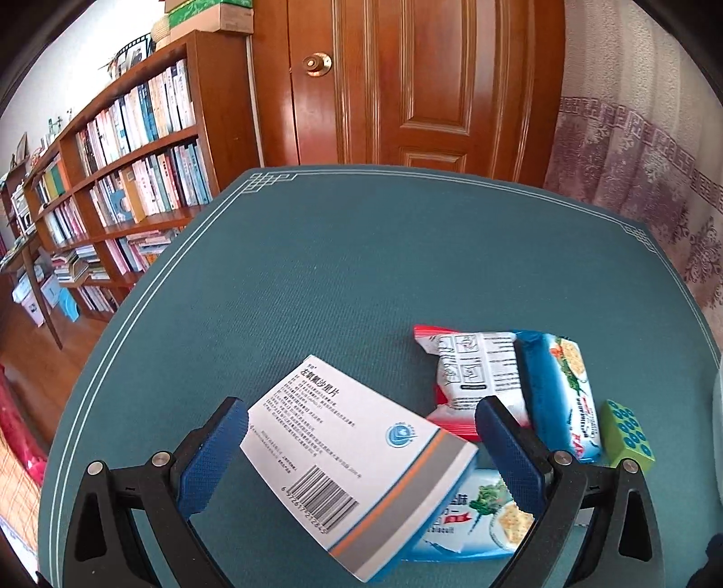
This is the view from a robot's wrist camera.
Can you measure the wooden door seen at (406, 81) to the blue biscuit packet seen at (470, 516)?

About 80.8 cm, straight-line.

How far does the camera sit from the wooden door seen at (406, 81)?

It's about 51.3 cm away.

Which of the teal table seen at (343, 271) and the red-and-white snack packet seen at (475, 375) is at the greater distance from the camera?

That would be the teal table.

camera to the white medicine box seen at (356, 466) distance pls

9.4 cm.

Distance of the blue biscuit packet seen at (470, 516) from the lens?

I'd estimate 9.2 cm.

How much distance lies between the red-and-white snack packet seen at (475, 375) and the spot at (326, 528), point to point?

Close to 10.1 cm.

ok so the spot at (347, 347) and the spot at (413, 173), which one is further away from the camera in this shot

The more distant is the spot at (413, 173).

